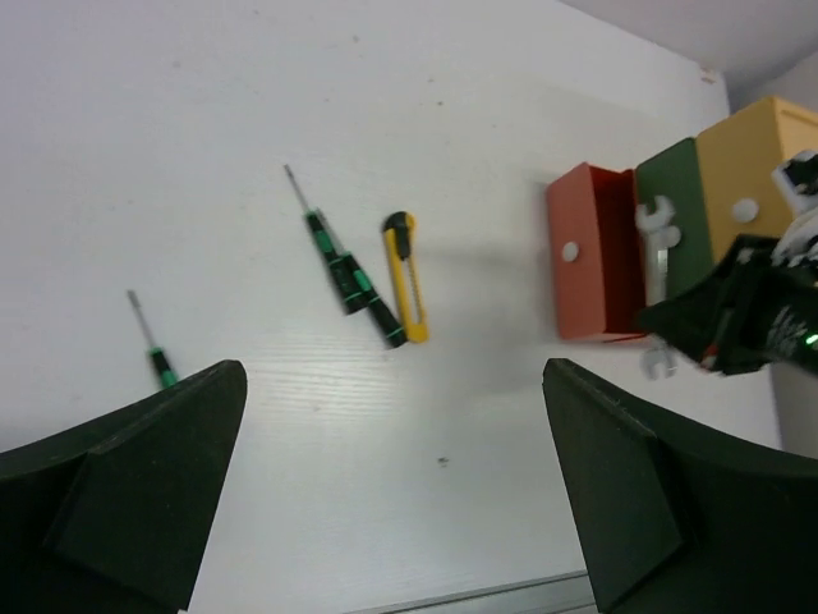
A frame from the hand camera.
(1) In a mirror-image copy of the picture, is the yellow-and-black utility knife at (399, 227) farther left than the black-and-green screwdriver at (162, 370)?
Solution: yes
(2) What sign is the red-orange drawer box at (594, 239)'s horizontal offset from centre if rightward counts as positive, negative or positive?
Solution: positive
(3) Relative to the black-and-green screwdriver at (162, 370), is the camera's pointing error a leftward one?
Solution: no
